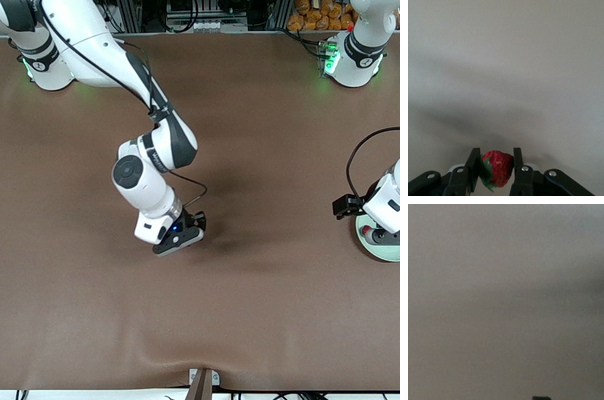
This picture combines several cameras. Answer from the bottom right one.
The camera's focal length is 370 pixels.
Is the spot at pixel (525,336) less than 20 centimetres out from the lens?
No.

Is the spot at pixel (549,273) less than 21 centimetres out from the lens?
No.

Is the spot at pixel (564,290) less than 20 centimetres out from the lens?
No.

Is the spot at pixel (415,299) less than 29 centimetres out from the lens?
No.

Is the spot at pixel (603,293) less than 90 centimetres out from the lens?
Yes.

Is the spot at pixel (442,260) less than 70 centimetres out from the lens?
Yes.

